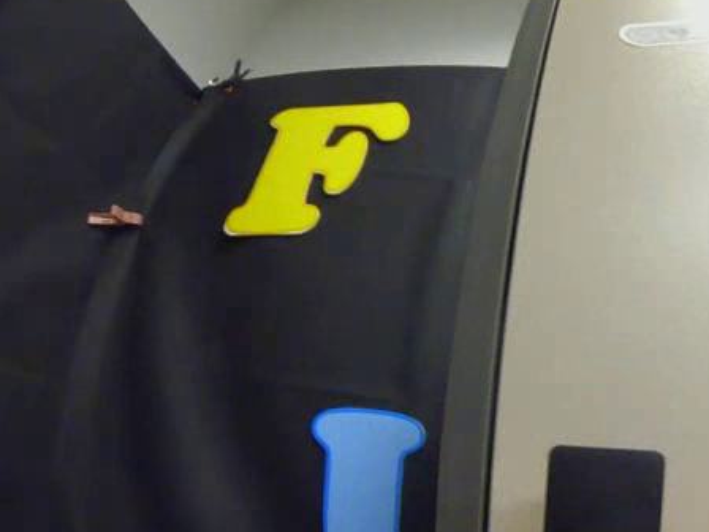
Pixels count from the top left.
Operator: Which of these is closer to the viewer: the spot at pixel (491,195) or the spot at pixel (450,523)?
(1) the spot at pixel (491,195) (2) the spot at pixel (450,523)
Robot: 2
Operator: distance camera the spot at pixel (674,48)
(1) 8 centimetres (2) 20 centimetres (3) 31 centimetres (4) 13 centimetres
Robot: 2
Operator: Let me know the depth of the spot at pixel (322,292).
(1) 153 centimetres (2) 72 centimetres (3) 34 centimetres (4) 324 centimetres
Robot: 2
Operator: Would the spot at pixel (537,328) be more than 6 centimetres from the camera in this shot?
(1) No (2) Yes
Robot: 2
